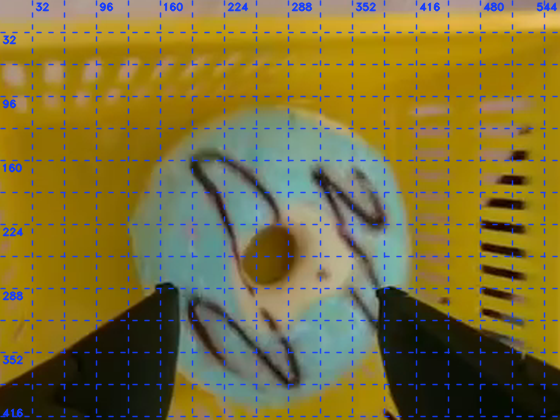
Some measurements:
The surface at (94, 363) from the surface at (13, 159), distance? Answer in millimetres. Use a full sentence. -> The real-world distance between the surface at (94, 363) and the surface at (13, 159) is approximately 82 mm.
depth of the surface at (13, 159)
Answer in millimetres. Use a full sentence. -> The distance between the lens and the surface at (13, 159) is 127 mm.
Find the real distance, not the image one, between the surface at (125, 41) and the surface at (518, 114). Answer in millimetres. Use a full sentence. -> The 3D distance between the surface at (125, 41) and the surface at (518, 114) comes to 112 mm.
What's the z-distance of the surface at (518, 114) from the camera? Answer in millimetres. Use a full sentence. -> The camera is separated from the surface at (518, 114) by 146 mm.
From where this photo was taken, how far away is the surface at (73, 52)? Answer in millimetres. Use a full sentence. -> In camera coordinates, the surface at (73, 52) has a depth of 80 mm.
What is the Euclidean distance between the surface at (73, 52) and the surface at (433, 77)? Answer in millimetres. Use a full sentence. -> The surface at (73, 52) and the surface at (433, 77) sit about 117 mm from each other.
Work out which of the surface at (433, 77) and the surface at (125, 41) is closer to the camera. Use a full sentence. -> Between the surface at (433, 77) and the surface at (125, 41), the one more in the foreground is the surface at (125, 41).
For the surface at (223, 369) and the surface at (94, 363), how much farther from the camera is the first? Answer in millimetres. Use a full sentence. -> The surface at (223, 369) is more remote from the camera than the surface at (94, 363) by 55 mm.
